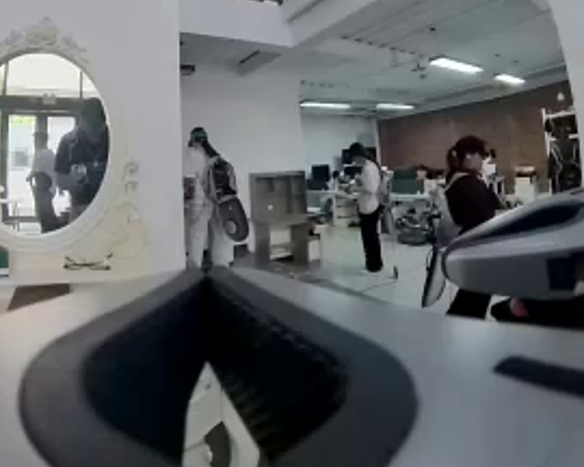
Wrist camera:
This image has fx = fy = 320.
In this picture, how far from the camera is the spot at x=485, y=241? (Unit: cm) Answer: 19.7 cm.
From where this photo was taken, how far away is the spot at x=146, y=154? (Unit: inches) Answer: 38.1 in.
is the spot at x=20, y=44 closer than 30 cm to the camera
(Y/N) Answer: N.
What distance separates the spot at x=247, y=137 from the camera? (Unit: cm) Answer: 400.3 cm.
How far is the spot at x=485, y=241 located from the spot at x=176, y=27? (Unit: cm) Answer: 116.8 cm.
